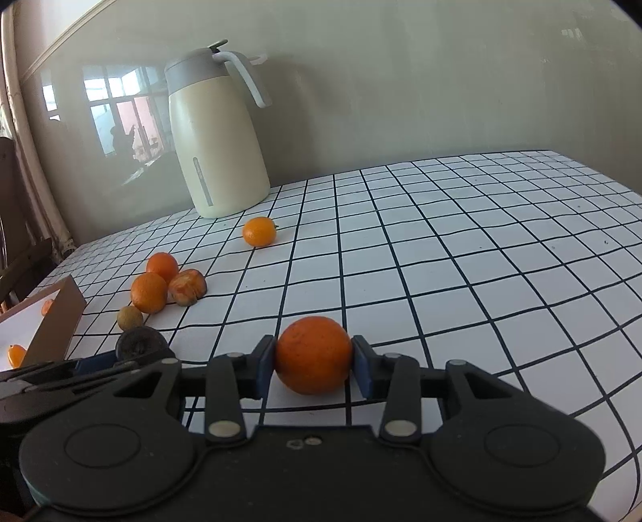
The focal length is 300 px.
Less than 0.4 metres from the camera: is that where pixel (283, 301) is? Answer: Yes.
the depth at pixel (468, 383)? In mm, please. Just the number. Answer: 73
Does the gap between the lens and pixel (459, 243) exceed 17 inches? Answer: No.
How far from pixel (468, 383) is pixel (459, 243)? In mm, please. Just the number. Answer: 200
